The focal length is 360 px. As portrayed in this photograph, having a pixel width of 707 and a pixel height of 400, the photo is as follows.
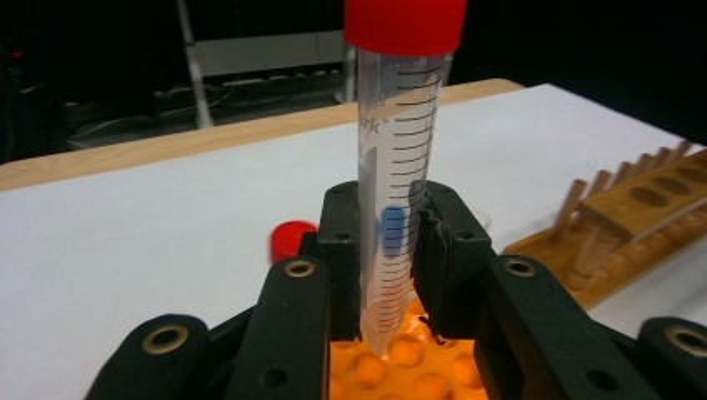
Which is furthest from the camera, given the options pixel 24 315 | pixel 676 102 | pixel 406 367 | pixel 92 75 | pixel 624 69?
pixel 92 75

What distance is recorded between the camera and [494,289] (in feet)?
0.226

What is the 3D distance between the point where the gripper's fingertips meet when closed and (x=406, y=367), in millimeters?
93

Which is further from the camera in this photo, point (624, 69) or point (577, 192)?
point (624, 69)

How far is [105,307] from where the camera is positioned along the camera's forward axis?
241 millimetres

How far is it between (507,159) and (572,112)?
217 mm

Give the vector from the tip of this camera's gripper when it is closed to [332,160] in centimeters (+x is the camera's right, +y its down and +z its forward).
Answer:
(-3.3, -5.2, 28.9)

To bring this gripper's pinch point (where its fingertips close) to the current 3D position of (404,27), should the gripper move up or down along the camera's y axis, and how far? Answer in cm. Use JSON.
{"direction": "up", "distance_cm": 3.3}

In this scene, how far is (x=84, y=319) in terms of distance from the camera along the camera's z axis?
0.233 m

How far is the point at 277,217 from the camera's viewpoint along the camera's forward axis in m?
0.323

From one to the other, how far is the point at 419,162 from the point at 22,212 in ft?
1.242

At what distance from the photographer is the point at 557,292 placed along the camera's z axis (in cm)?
6.5

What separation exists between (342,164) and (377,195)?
1.062 feet

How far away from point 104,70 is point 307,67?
3.696ft

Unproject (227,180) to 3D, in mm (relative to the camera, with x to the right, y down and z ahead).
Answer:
(-126, -20, 362)

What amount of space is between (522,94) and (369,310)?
24.12 inches

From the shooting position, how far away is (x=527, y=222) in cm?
33.8

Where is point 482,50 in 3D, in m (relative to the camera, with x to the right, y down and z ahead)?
(0.517, -0.602, 1.444)

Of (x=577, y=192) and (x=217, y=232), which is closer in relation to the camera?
(x=577, y=192)

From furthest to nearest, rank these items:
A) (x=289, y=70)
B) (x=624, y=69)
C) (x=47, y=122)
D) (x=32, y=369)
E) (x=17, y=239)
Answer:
(x=289, y=70) → (x=47, y=122) → (x=624, y=69) → (x=17, y=239) → (x=32, y=369)

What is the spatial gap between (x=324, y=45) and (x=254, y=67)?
36.8 cm

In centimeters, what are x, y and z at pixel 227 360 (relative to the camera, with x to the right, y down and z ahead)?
(-2.3, 2.9, 6.6)

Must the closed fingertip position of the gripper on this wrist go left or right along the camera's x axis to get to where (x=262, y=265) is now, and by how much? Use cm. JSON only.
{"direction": "left", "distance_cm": 7.9}

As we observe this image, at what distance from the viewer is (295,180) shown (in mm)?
369

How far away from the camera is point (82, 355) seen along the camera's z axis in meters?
0.214

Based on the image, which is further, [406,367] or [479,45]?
[479,45]

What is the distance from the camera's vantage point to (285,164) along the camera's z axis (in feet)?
1.285
